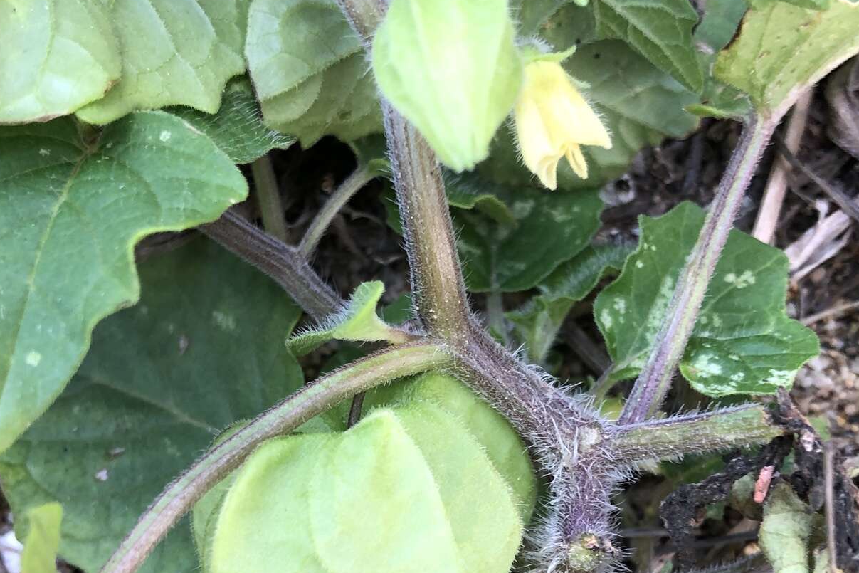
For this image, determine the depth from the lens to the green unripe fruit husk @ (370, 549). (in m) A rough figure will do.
0.14 meters from the camera.
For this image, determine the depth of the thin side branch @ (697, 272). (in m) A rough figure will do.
0.16 meters from the camera.
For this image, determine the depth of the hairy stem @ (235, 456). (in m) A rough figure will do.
0.15 meters from the camera.
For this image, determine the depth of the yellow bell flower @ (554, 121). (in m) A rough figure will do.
0.14 meters from the camera.
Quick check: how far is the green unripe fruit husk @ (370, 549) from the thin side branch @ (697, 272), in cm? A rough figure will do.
It's about 5 centimeters.
